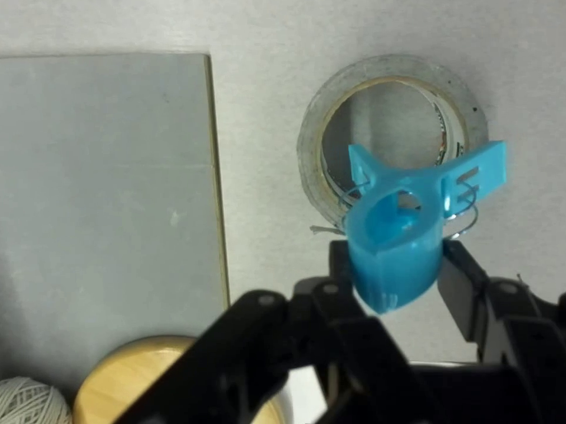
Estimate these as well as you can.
The range from the camera to the point at (198, 178) is 28.5 centimetres.
The depth of the grey board at (81, 177) is 29.3 centimetres.
Relative to the camera, the peg at (398, 250) sits at a depth of 13.8 centimetres.
Measured point to point, the grey board at (81, 177) and the peg at (398, 250) are 23.1 centimetres apart.
The camera is separated from the grey masking tape at (309, 148) by 22.2 centimetres.
By my estimate, the point at (427, 113) is 26.0 centimetres from the camera.
Seen from the camera, of the point at (45, 42) and the point at (404, 272) the further one is the point at (45, 42).
The real-world distance between the point at (322, 50) and the grey masking tape at (309, 148) is approximately 7.1 centimetres.
